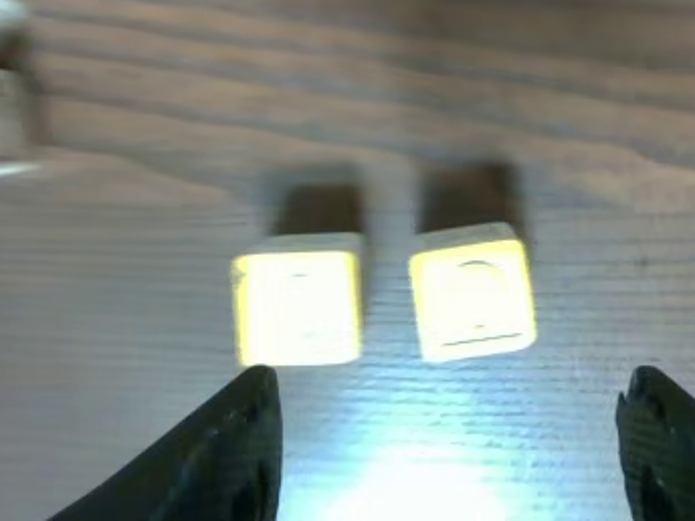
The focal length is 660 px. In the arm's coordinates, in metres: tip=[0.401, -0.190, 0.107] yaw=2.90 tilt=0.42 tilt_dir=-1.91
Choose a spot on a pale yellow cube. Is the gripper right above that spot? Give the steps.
Pale yellow cube: pixel (469, 273)
Going straight down, the gripper lands at: (429, 289)
Offset right in the picture ~ 0.011 m
Offset up in the picture ~ 0.004 m
Picture right, in the arm's axes = (cos(yaw), sin(yaw)) = (cos(2.90), sin(2.90)) = (-0.971, 0.239)
Picture up, in the arm's axes = (-sin(yaw), cos(yaw)) = (-0.239, -0.971)
Move = offset right * picture right + offset up * picture up = 0.011 * (-0.971, 0.239) + 0.004 * (-0.239, -0.971) = (-0.012, -0.001) m
New position = tip + move = (0.401, -0.190) + (-0.012, -0.001) = (0.389, -0.191) m
Distance to move = sqrt((-0.012)**2 + (-0.001)**2) = 0.012 m
Lined up (within 0.02 m)? 0.012 < 0.02, so yes
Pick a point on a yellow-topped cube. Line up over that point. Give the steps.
Yellow-topped cube: pixel (300, 275)
Going straight down, the gripper lands at: (429, 289)
Offset right in the picture ~ -0.034 m
Offset up in the picture ~ 0.003 m
Picture right, in the arm's axes = (cos(yaw), sin(yaw)) = (cos(2.90), sin(2.90)) = (-0.971, 0.239)
Picture up, in the arm's axes = (-sin(yaw), cos(yaw)) = (-0.239, -0.971)
Move = offset right * picture right + offset up * picture up = -0.034 * (-0.971, 0.239) + 0.003 * (-0.239, -0.971) = (0.032, -0.011) m
New position = tip + move = (0.401, -0.190) + (0.032, -0.011) = (0.433, -0.201) m
Distance to move = sqrt(0.032**2 + (-0.011)**2) = 0.034 m
Lined up before moving (within 0.02 m)? 0.034 >= 0.02, so no
